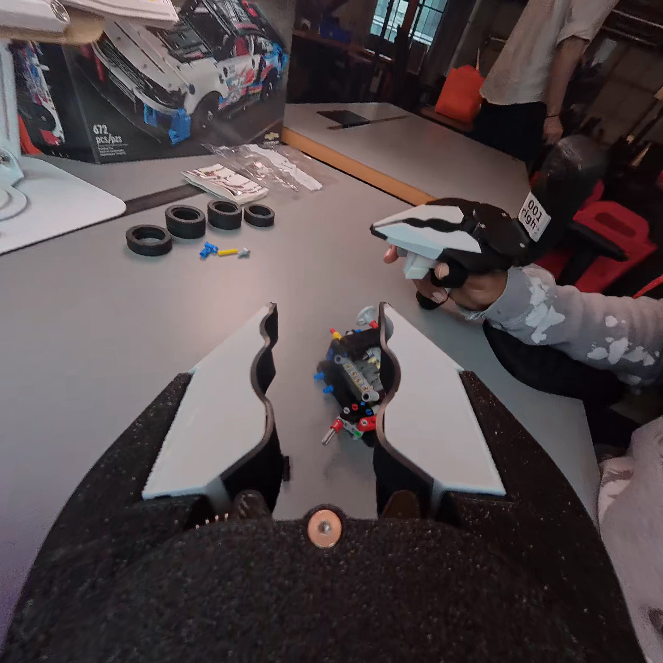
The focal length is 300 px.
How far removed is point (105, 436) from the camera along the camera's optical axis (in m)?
0.193

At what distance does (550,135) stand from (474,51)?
382.8 cm

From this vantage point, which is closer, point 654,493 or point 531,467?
point 531,467

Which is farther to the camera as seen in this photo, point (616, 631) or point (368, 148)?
point (368, 148)

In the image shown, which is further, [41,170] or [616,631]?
[41,170]

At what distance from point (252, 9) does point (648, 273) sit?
109.0cm

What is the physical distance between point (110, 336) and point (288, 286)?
179mm

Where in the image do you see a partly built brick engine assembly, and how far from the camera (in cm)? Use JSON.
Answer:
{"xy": [354, 375], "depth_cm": 24.1}

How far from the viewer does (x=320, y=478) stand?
21.0cm

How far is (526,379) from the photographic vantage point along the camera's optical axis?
33.8cm

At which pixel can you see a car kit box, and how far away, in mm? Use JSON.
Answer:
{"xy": [153, 73], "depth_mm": 416}

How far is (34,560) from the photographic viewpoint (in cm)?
14.6

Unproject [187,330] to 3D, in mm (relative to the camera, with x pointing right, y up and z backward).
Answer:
(-130, 0, -269)

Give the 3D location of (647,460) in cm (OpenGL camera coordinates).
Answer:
(27.1, -11.1, -24.9)

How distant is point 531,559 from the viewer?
0.050 metres

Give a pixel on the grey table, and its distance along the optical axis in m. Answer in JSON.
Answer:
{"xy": [96, 329], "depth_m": 0.245}

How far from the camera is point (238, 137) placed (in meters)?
0.580

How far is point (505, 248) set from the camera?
0.280 m

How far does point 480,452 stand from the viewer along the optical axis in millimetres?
68

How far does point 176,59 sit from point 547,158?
496mm
